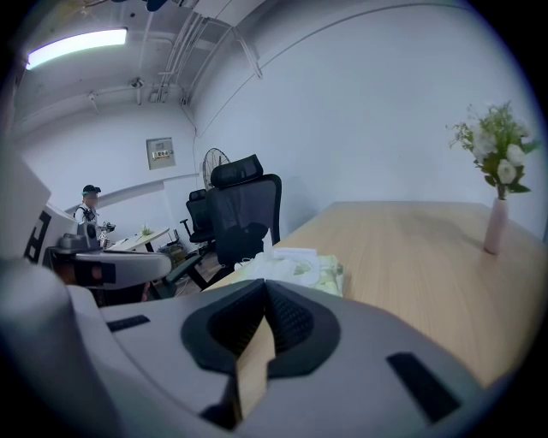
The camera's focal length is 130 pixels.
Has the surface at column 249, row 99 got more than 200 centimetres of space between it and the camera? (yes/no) No
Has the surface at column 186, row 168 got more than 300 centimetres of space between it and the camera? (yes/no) No
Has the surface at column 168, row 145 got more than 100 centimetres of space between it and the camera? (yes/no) Yes
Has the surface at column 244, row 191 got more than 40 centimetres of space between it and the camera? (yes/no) Yes
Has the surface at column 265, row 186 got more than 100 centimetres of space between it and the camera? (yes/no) No
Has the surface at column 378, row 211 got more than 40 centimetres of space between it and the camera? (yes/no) Yes
